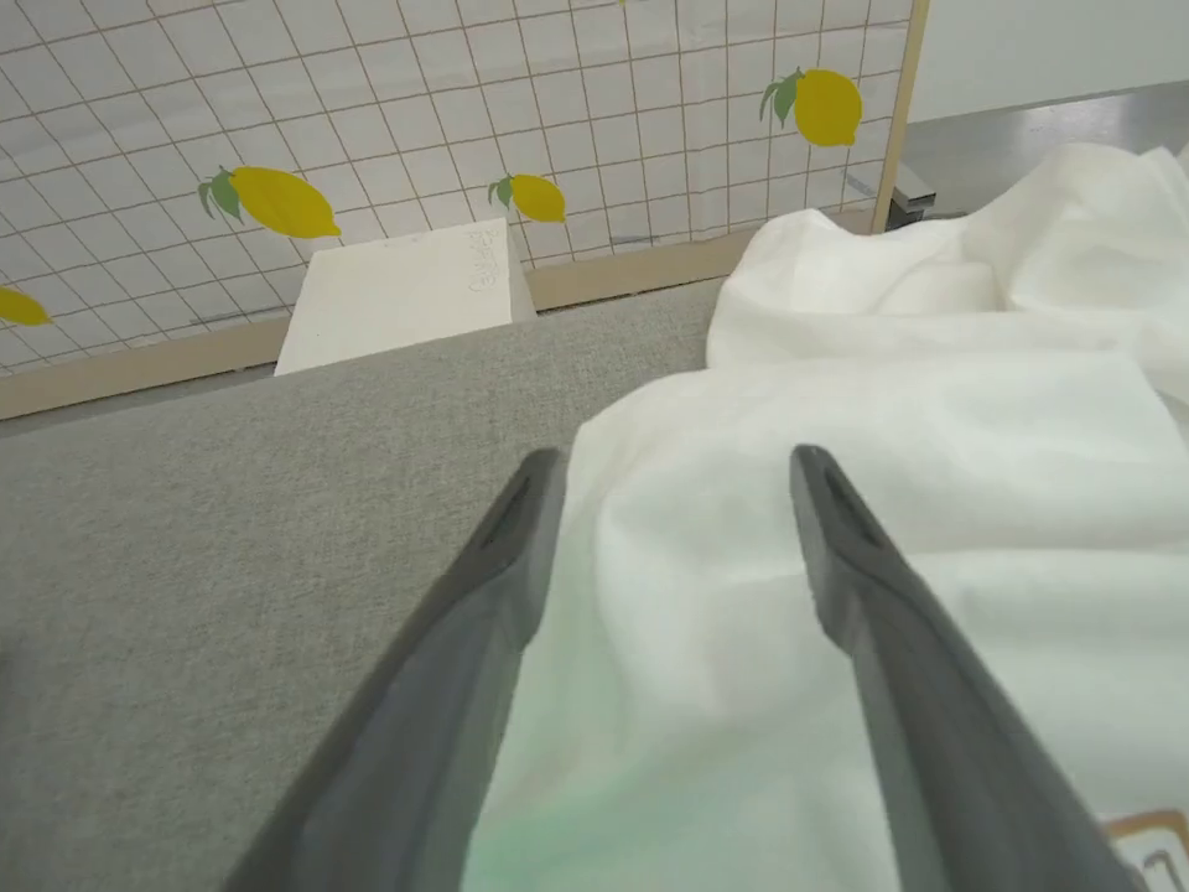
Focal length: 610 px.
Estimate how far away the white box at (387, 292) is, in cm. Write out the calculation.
True size ≈ 23.4 cm
Edges: (293, 314), (518, 263)
Size in the image = √((518 - 293)² + (314 - 263)²) = 231 px
Depth = focal length · true size / size in the image = 610 · 23.4 / 231 = 61.8 cm
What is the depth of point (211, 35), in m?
0.51
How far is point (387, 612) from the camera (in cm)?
14.9
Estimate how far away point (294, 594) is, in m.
0.15
